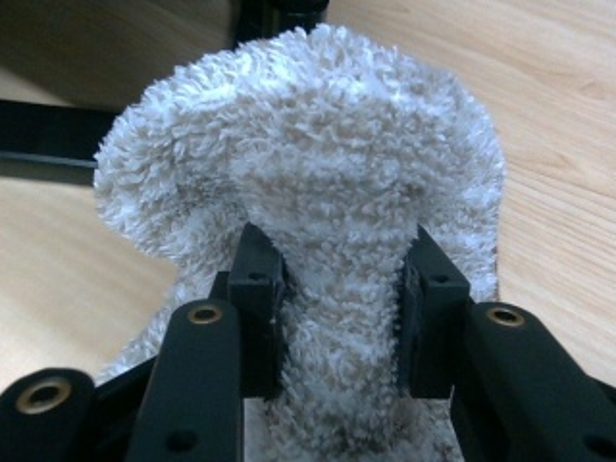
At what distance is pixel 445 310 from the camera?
0.252 ft

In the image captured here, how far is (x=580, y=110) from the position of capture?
21.1cm

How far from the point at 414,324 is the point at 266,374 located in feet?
0.098

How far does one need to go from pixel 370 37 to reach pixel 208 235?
16.5cm

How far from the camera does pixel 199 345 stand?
0.204 feet

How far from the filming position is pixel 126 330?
130 mm

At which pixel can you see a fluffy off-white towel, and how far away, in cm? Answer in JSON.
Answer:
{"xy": [343, 164], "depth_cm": 8.8}

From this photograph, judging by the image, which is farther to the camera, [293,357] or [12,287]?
[12,287]

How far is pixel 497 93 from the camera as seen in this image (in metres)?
0.210

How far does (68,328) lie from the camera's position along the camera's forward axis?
0.420 feet

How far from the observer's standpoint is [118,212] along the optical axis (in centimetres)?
9.8

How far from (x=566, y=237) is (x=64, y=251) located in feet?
0.622

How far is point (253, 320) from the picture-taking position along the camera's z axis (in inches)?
3.03

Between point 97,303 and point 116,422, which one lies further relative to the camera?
point 97,303

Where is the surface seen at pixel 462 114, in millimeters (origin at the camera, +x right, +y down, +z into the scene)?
(36, -27, 98)

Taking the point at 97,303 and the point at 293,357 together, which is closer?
the point at 293,357

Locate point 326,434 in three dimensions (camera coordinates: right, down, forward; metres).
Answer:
(0.004, 0.041, 0.084)
